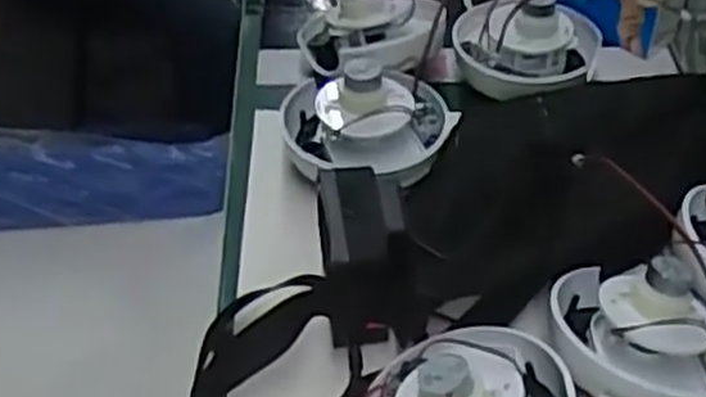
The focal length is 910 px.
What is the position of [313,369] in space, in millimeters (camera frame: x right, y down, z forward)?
(-21, 94, 495)

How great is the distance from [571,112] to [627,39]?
15.1 centimetres

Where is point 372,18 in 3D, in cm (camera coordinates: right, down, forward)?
(1.5, -12.3, 64.1)

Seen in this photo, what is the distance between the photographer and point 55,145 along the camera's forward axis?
0.86 meters

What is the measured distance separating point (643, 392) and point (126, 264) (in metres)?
0.72

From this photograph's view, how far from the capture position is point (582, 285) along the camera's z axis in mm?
499

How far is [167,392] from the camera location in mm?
1061

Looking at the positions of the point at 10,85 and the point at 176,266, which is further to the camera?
the point at 10,85

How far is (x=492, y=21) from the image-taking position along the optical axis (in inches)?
25.19

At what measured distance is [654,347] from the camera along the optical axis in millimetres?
441

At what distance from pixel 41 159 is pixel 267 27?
0.26 metres

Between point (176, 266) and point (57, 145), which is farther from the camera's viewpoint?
point (176, 266)

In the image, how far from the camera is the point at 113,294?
1035 mm

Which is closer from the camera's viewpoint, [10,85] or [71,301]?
[71,301]

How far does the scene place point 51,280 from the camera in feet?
3.40

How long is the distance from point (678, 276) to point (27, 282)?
79.1 cm

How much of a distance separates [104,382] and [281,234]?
1.528 ft

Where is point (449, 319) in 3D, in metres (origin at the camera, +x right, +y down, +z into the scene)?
(0.055, 0.069, 0.509)

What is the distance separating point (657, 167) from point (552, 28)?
0.13m

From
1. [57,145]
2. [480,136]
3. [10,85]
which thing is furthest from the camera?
[10,85]

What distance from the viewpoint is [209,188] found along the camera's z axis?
911 mm

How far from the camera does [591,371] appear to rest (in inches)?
16.91

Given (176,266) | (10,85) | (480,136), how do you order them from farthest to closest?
(10,85) > (176,266) > (480,136)
